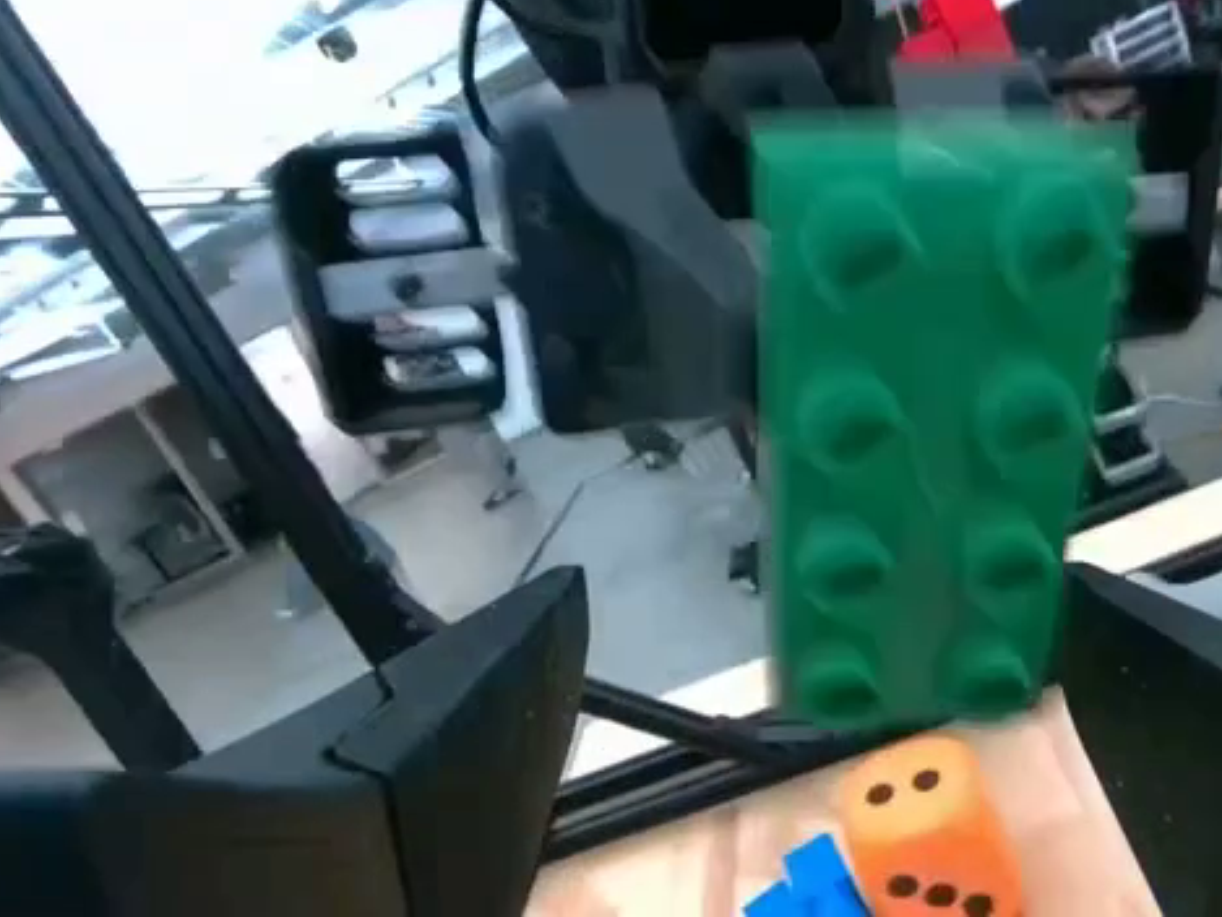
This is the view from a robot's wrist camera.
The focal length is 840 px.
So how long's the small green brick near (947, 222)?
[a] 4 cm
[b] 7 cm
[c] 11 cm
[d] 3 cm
b
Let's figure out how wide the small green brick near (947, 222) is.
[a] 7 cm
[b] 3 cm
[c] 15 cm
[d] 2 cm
b
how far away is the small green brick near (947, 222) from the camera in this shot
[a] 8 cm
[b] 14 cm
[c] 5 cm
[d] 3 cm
a
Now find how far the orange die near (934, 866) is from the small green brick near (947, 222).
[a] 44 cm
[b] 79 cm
a
